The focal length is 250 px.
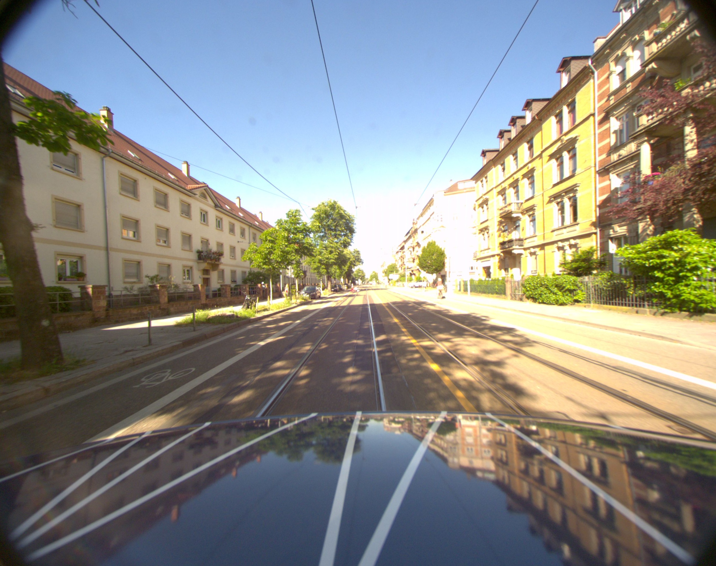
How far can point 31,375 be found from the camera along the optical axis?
4.46m

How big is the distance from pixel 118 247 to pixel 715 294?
91.5ft

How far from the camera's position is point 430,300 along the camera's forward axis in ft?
66.3

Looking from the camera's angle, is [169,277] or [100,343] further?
[169,277]

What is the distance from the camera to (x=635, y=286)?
925 centimetres

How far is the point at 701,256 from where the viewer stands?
769 centimetres

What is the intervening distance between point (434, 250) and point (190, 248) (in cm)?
3845

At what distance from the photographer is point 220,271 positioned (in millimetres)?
28433

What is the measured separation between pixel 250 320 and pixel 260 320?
22.5 inches

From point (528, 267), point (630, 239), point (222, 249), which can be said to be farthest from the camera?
point (222, 249)

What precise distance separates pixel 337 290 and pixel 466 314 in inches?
1464

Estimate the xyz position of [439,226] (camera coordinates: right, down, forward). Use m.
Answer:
(16.87, -12.35, 52.68)

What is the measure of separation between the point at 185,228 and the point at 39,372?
21906 millimetres

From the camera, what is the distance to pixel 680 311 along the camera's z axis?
7816 millimetres

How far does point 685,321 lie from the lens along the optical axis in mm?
7614

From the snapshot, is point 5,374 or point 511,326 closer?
point 5,374

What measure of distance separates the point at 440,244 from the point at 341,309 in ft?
140

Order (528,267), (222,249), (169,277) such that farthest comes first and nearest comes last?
(222,249)
(528,267)
(169,277)

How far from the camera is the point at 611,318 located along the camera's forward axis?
29.2 ft

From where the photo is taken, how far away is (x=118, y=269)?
54.5 ft

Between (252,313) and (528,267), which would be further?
(528,267)

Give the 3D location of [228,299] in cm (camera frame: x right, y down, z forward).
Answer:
(-973, 100, 1868)

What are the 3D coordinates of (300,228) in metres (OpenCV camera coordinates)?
(-5.21, -5.04, 22.24)
